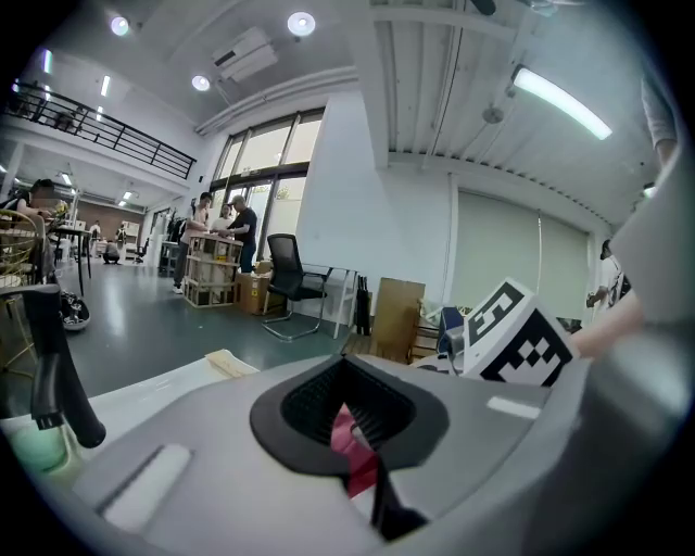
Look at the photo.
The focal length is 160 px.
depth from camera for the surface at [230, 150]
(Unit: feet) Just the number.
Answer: 11.7
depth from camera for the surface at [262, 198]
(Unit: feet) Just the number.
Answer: 10.3
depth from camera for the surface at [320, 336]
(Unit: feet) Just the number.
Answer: 5.3
